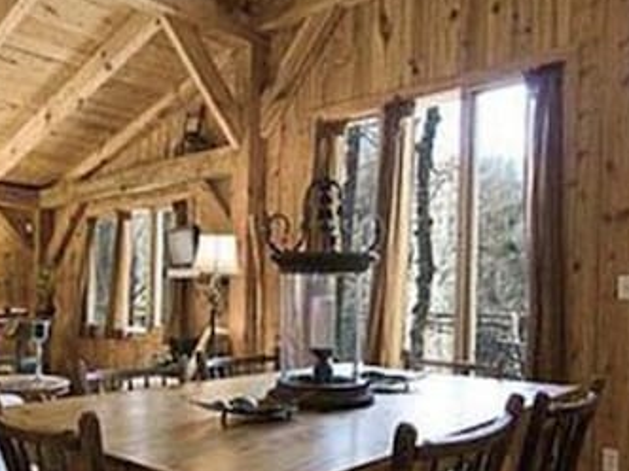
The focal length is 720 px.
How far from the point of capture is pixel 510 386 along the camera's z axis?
282cm

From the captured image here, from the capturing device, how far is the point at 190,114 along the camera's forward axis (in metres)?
6.54

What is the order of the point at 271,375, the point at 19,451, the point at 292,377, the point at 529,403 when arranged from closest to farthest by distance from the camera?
the point at 19,451
the point at 529,403
the point at 292,377
the point at 271,375

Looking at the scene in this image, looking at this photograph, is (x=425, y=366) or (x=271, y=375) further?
(x=425, y=366)

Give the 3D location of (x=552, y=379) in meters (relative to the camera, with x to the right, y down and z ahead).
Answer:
(1.23, 0.75, 3.74)

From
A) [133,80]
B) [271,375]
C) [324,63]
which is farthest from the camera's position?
[133,80]

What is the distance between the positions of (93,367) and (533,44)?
5498 millimetres

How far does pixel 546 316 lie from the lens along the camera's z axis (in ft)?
12.5

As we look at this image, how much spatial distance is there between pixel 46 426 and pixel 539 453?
1283 millimetres

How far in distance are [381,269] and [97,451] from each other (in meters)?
3.34

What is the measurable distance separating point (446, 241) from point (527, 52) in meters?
1.23

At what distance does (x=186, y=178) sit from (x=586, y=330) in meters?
3.80

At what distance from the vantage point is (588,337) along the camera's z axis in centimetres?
376

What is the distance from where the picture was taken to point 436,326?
4.63 meters

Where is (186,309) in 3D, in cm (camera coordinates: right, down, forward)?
(-119, 69, 658)

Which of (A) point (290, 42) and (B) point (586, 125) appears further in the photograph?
(A) point (290, 42)

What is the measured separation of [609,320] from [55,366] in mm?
6033

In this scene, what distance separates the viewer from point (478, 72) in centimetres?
436

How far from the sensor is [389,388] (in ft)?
8.56

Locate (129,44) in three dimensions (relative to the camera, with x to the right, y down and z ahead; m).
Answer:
(-1.42, -1.46, 5.55)

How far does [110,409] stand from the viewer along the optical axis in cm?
215

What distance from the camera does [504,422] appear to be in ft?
5.38

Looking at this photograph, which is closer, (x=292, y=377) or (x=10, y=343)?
(x=292, y=377)
